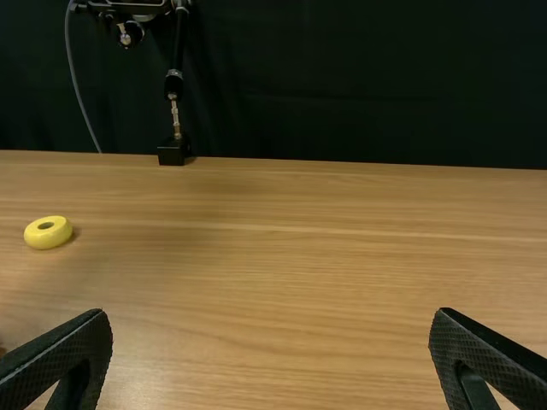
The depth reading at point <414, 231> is 41.9 cm.
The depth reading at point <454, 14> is 55.7 cm.
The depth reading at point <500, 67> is 58.4 cm.
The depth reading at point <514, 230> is 42.3 cm.
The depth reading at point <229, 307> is 30.8 cm.
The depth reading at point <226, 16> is 60.3 cm.
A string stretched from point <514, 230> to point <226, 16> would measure 57.7 cm.
